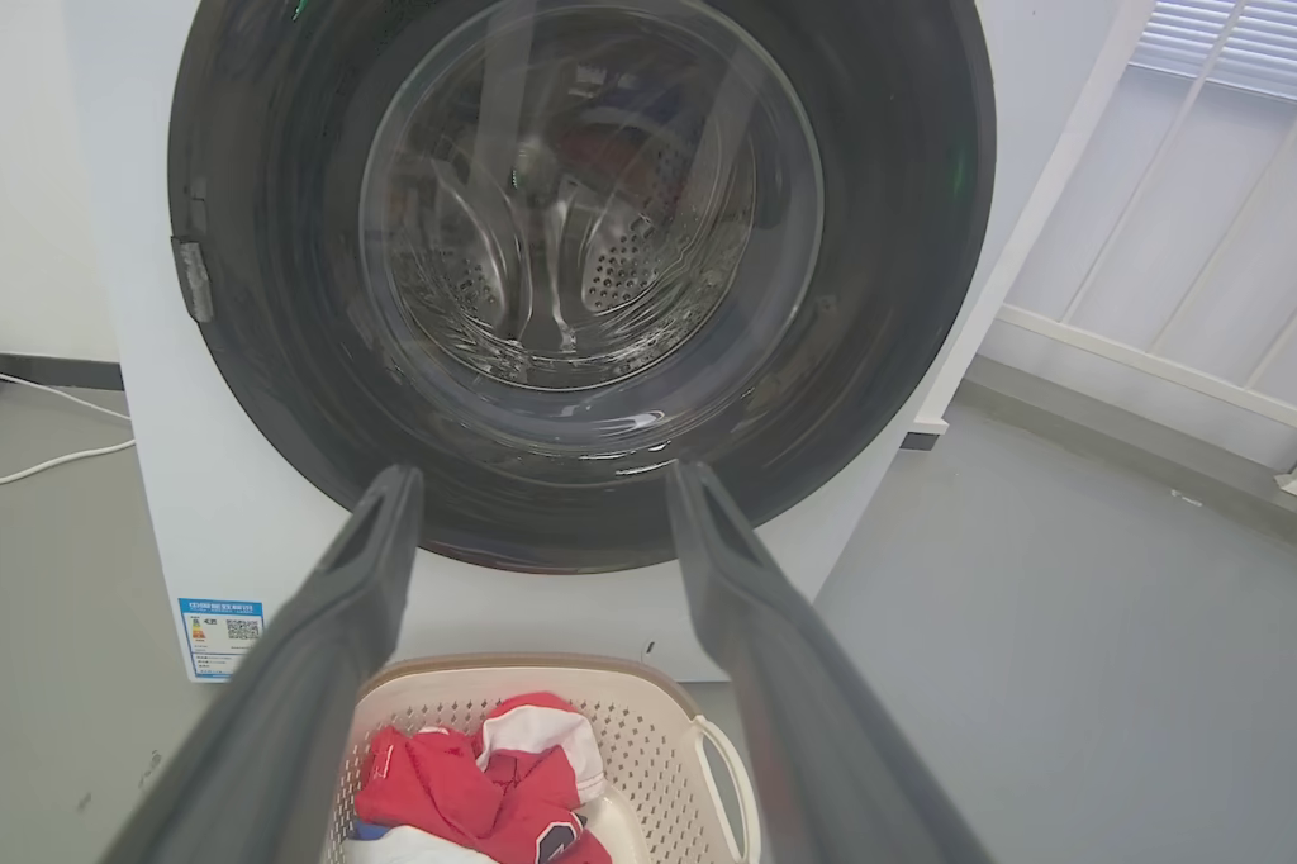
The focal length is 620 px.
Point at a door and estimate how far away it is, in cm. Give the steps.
Position in the image: (272, 189)
Endpoints: (181, 286), (964, 286)
Apparent size = 964 - 181 = 783 px
Physical size ≈ 47.7 cm
Depth = focal length × physical size / apparent size = 620 × 47.7 / 783 = 37.8 cm
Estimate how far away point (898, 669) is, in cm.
80.4
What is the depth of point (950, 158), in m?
0.354
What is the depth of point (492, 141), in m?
0.390
